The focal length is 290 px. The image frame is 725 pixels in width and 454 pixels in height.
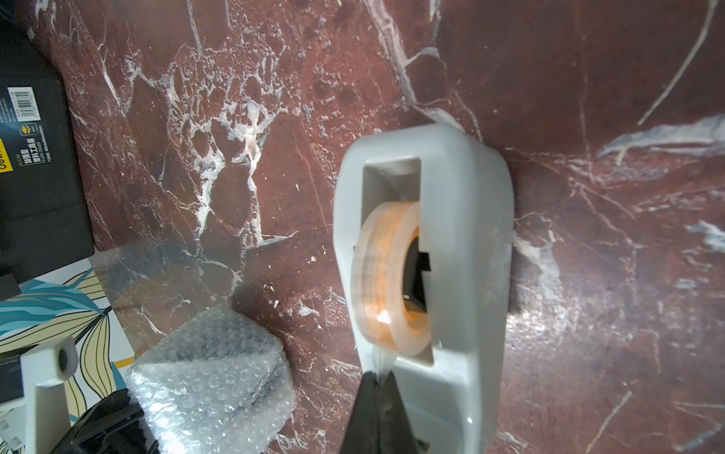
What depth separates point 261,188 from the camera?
8.89 inches

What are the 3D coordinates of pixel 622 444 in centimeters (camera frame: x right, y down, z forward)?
(12.4, 9.6, 13.4)

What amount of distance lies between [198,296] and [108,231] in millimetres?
251

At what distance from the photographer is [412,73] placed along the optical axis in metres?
0.133

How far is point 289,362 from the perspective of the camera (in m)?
0.293

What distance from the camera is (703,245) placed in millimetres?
96

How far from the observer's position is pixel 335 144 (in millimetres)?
172

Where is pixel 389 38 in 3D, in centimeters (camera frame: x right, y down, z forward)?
(1.3, -8.2, 13.4)

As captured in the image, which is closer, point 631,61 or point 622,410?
point 631,61

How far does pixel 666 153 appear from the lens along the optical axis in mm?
94

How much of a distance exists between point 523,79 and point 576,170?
0.129ft

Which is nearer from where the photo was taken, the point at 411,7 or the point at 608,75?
the point at 608,75

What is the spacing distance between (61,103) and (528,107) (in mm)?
542

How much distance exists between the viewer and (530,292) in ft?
0.445

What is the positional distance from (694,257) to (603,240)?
26 mm

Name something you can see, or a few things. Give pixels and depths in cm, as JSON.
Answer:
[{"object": "dispenser", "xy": [463, 257], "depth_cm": 8.7}]

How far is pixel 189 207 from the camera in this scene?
11.92 inches

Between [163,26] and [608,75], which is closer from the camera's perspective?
[608,75]
